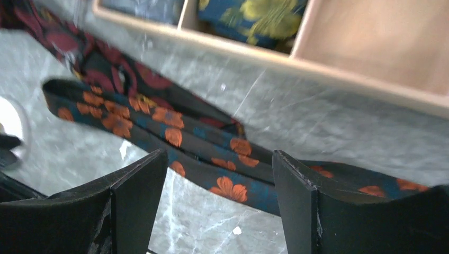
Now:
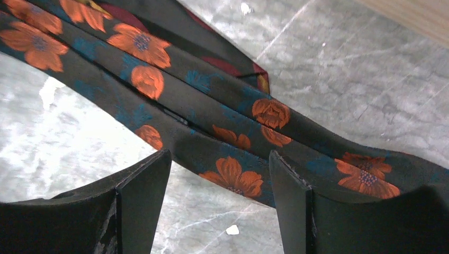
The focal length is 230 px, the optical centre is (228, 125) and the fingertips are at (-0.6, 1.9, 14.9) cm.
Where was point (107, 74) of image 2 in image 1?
[152, 135]
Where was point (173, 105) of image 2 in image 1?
[189, 148]
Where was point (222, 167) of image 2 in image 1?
[221, 183]
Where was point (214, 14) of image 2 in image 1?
[206, 93]
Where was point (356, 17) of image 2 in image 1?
[288, 81]
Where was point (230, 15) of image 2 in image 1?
[215, 92]
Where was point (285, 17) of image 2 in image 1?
[246, 88]
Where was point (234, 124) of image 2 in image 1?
[223, 155]
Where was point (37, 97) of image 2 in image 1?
[118, 152]
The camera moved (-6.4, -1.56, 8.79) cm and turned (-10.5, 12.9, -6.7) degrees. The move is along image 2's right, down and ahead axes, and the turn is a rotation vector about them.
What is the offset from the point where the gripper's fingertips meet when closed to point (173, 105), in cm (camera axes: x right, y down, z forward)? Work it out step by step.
In image 1: (189, 148)
Lens distortion: small
Without the rotation = (189, 148) rotated by (10.5, -12.9, 6.7) degrees = (132, 98)
Parallax in x = 132 − 173 = -41 px
Pixels from centre = 132 − 228 = -96 px
Depth = (focal length × move right − pixels from centre × move ahead) ÷ parallax = (230 × (-6.4) − (-96) × 8.79) ÷ (-41) = (-1472 − (-843.84)) ÷ (-41) = -628.16 ÷ (-41) = 15.3 cm
Right of the camera = (x − centre x) × depth ÷ focal length = (173 − 228) × 15.3 ÷ 230 = -3.7 cm
Down from the camera = (y − centre y) × depth ÷ focal length = (105 − 125) × 15.3 ÷ 230 = -1.3 cm
Offset = (right, down, depth) − fingertips = (-3.7, -1.3, 15.3) − (-0.6, 1.9, 14.9) = (-3.1, -3.2, 0.4) cm
If I closed now, would that point be between the fingertips? no
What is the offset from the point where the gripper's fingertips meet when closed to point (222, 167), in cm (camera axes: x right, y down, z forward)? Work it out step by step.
In image 1: (221, 183)
Lens distortion: small
Without the rotation = (221, 183) rotated by (10.5, -12.9, 6.7) degrees = (164, 137)
Parallax in x = 164 − 222 = -58 px
Pixels from centre = 164 − 228 = -64 px
Depth = (focal length × move right − pixels from centre × move ahead) ÷ parallax = (230 × (-6.4) − (-64) × 8.79) ÷ (-58) = (-1472 − (-562.56)) ÷ (-58) = -909.44 ÷ (-58) = 15.7 cm
Right of the camera = (x − centre x) × depth ÷ focal length = (222 − 228) × 15.7 ÷ 230 = -0.4 cm
Down from the camera = (y − centre y) × depth ÷ focal length = (167 − 125) × 15.7 ÷ 230 = 2.9 cm
Offset = (right, down, depth) − fingertips = (-0.4, 2.9, 15.7) − (-0.6, 1.9, 14.9) = (0.2, 1.0, 0.8) cm
If I closed now, would that point be between the fingertips? maybe
